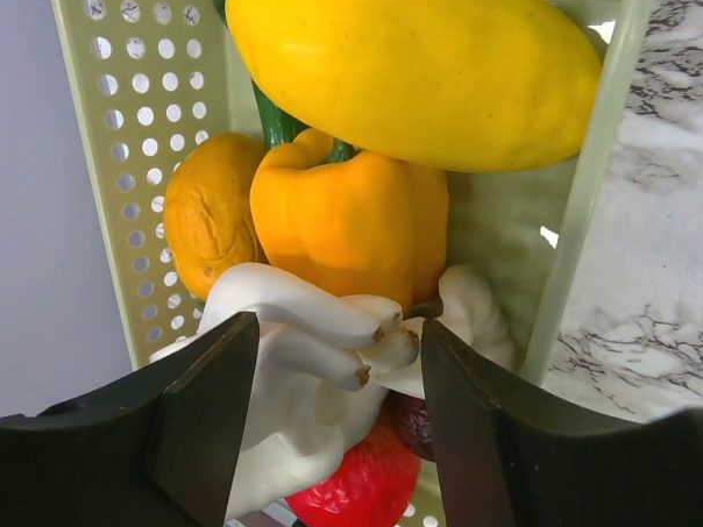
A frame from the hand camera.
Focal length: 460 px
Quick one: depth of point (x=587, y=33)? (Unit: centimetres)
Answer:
15.6 centimeters.
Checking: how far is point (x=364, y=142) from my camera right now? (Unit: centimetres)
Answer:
14.1 centimeters.
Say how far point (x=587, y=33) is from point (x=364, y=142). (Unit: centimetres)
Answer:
8.9 centimeters.
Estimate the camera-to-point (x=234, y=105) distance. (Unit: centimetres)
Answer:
25.5 centimeters.
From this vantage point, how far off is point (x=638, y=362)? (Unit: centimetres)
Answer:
18.5 centimeters.
